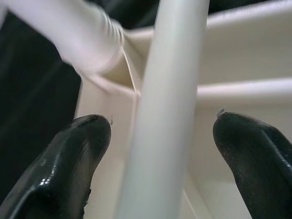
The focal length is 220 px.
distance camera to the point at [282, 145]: 63 mm
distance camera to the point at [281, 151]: 62 mm
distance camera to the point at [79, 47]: 158 mm
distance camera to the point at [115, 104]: 212 mm
